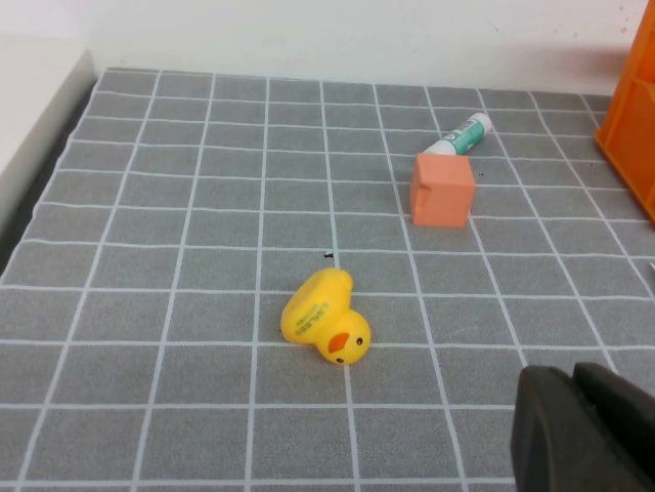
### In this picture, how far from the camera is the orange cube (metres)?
Looks like 0.413 m.

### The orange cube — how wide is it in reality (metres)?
It measures about 0.043 m.

